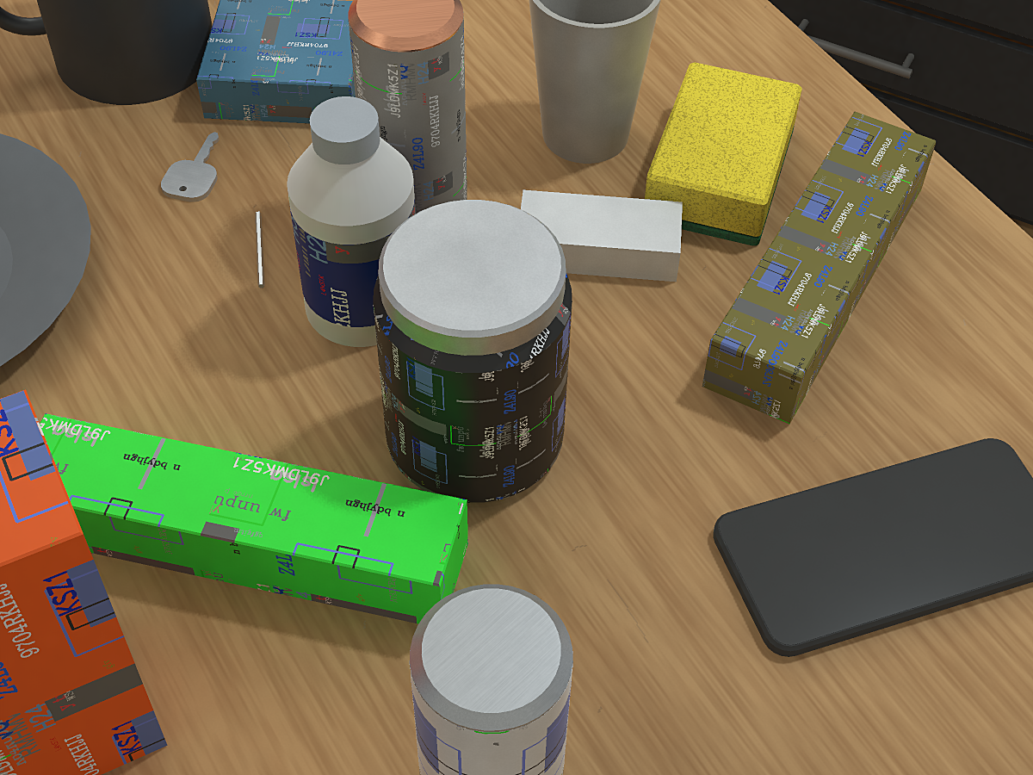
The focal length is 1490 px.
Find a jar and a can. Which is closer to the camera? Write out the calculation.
Jar: pixel (473, 349), depth: about 59.0 cm
Can: pixel (416, 87), depth: about 68.8 cm
Compare the depths: 59.0 < 68.8
Closer to the camera: jar
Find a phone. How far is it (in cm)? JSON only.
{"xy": [881, 546], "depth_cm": 65.5}
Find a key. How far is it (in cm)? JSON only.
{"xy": [192, 176], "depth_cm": 80.0}
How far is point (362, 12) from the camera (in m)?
0.681
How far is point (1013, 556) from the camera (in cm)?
65.3
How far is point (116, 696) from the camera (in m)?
0.557
